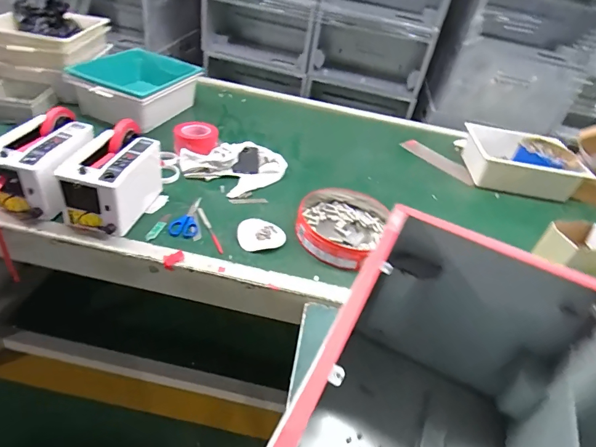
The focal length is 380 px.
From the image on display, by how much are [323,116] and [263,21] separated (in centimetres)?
52.1

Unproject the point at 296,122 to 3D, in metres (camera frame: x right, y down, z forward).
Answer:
(-0.006, -0.390, 1.489)

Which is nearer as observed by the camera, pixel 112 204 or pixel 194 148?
pixel 112 204

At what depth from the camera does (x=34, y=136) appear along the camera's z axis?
2.902ft

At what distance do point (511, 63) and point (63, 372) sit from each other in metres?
1.98

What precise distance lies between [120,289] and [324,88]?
48.32 inches

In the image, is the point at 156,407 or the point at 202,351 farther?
the point at 202,351

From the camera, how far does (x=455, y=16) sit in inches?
69.52

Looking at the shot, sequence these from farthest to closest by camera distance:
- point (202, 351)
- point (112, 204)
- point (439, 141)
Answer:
point (202, 351)
point (439, 141)
point (112, 204)

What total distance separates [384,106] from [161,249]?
1.26 m

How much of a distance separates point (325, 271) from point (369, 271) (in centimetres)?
40.8

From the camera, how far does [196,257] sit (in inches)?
33.20

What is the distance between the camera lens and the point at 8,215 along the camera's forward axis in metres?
0.86

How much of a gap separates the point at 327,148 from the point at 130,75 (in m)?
0.78

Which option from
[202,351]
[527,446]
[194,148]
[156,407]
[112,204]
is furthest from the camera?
[202,351]

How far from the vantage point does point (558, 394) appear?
1.701ft

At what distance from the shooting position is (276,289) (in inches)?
32.16

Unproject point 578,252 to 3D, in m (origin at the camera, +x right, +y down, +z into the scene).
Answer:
(0.624, 0.064, 0.855)

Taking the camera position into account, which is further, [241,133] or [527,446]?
[241,133]

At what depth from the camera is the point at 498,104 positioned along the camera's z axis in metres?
1.54

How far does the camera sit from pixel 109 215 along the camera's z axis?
83.3 centimetres

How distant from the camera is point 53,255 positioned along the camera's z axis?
2.767 feet

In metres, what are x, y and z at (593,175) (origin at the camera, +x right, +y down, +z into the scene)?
(0.886, -0.145, 1.153)
